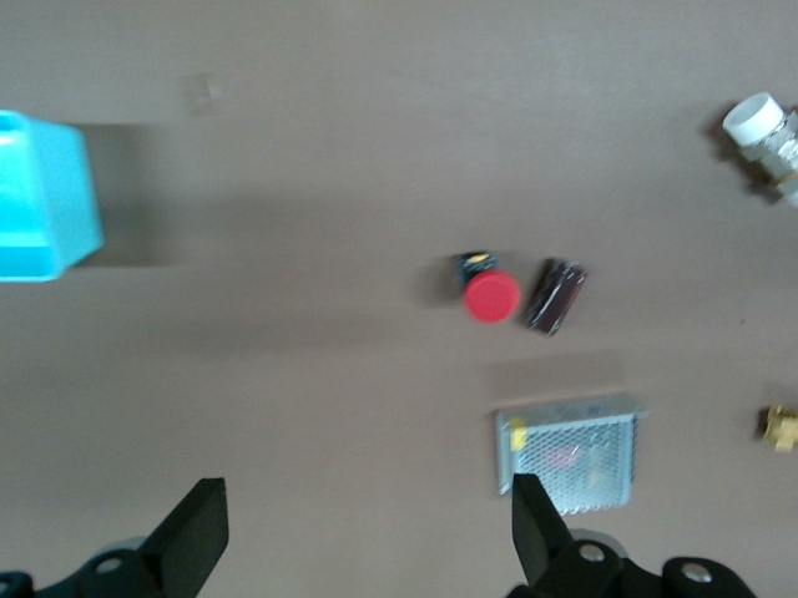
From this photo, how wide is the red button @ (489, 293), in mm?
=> Something like 41 mm.
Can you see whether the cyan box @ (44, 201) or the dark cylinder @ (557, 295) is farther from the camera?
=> the dark cylinder
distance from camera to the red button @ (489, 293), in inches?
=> I'd estimate 13.4 in.
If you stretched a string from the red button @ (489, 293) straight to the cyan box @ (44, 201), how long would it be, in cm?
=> Approximately 30.4 cm.
